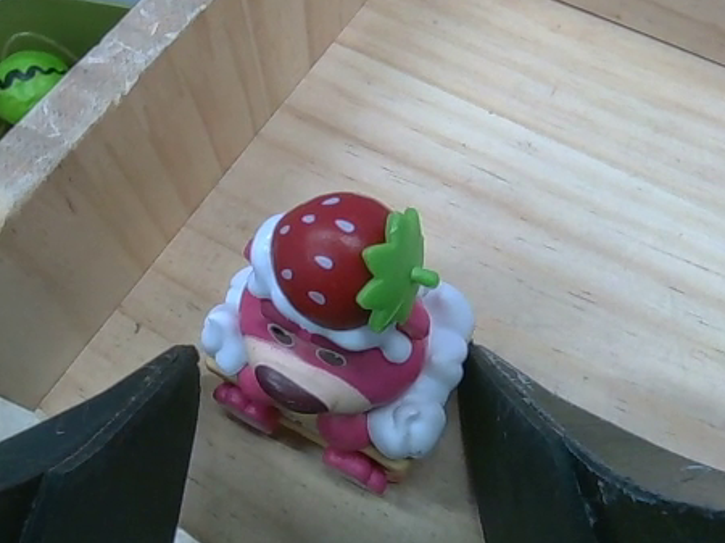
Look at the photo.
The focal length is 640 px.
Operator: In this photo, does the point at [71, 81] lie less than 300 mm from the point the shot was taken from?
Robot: yes
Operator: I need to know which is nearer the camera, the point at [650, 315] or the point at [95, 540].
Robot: That's the point at [95, 540].
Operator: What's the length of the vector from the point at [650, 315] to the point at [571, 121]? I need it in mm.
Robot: About 60 mm apart.
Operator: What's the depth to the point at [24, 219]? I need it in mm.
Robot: That's 120 mm.
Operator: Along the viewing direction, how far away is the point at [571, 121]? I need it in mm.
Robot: The camera is 183 mm from the point at [571, 121].
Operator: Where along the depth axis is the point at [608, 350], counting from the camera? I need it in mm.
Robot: About 155 mm from the camera.
